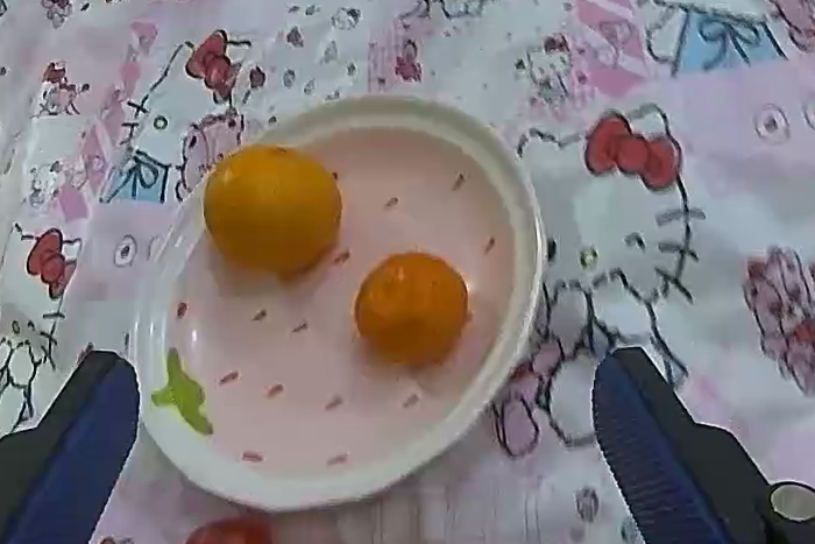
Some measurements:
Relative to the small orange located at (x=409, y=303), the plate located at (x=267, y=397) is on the left in the image.
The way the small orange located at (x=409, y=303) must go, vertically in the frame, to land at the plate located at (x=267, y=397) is down.
